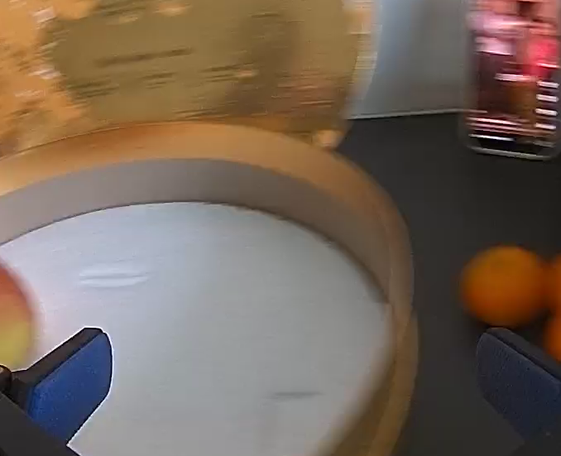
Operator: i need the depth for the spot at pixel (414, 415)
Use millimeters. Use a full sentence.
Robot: The spot at pixel (414, 415) has a depth from the camera of 297 mm.
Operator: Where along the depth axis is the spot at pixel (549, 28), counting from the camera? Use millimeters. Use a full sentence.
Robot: From the viewpoint of this photo, the spot at pixel (549, 28) is 444 mm away.
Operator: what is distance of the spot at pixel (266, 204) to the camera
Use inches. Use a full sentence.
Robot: Seen from the camera, the spot at pixel (266, 204) lies at a depth of 17.2 in.
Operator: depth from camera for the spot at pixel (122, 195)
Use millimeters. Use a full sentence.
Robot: From the viewpoint of this photo, the spot at pixel (122, 195) is 472 mm away.
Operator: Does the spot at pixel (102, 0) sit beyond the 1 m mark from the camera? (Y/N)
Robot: N
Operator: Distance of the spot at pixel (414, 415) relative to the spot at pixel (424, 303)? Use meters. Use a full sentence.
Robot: The 3D distance between the spot at pixel (424, 303) and the spot at pixel (414, 415) comes to 0.087 m.
